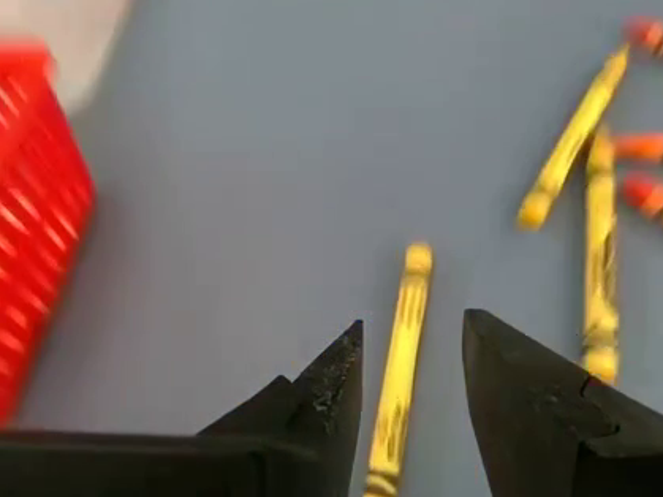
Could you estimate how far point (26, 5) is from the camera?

25 centimeters

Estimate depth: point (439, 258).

17 centimeters

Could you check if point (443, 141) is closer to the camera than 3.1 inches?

nope

